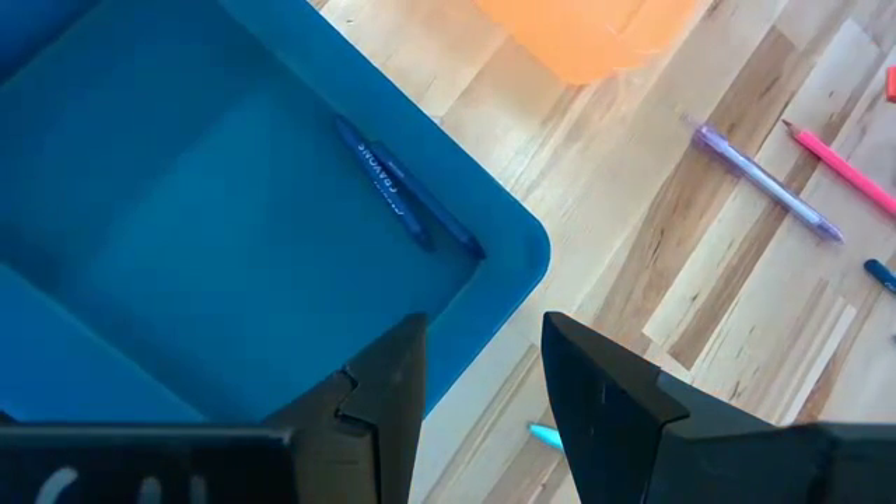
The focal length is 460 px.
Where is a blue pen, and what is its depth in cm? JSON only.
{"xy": [353, 139], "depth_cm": 24.8}
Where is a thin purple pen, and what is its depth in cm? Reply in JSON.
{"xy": [707, 137], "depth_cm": 29.6}
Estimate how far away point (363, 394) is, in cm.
6.7
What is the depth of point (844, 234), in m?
0.322
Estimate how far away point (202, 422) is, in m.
0.233
